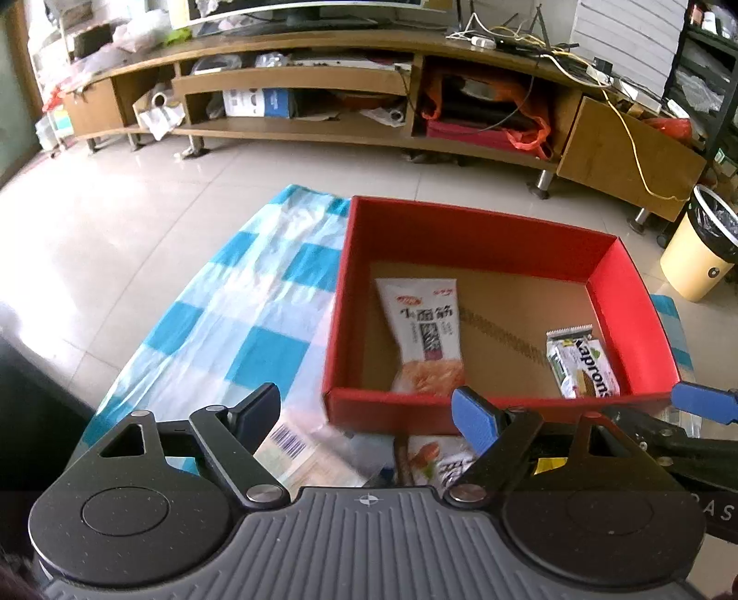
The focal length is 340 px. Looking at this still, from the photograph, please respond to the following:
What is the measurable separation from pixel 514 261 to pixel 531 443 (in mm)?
287

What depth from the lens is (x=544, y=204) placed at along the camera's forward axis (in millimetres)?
878

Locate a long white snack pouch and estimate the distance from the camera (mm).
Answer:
(427, 337), 264 mm

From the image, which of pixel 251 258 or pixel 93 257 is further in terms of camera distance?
pixel 93 257

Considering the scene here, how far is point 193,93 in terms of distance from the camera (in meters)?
0.762

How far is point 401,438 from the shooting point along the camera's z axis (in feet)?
0.776

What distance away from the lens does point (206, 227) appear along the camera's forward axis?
771mm

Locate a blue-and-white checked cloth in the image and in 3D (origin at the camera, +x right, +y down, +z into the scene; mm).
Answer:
[240,333], at (-111, 18, 285)

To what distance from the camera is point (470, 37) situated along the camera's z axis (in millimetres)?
651

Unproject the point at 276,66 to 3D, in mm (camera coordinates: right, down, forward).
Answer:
(-229, -613, 680)

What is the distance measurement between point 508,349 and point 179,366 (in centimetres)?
28.7

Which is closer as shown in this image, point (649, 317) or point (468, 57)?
point (649, 317)

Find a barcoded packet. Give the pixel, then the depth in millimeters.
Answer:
(286,446), 191 millimeters

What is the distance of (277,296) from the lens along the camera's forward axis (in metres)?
0.311

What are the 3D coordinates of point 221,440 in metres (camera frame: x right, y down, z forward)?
(-0.038, 0.033, 0.079)

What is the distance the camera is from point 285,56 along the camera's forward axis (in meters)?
0.678

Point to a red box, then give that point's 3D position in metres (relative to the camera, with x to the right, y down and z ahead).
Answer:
[480, 240], at (0.107, -0.069, 0.314)

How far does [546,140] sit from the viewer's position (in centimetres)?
78.5

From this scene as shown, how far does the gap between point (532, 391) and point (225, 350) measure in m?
0.261

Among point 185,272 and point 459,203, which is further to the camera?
point 459,203

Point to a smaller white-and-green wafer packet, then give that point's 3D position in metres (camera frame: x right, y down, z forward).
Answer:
(582,363), at (0.187, 0.044, 0.258)

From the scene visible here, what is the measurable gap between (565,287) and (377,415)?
0.859 ft
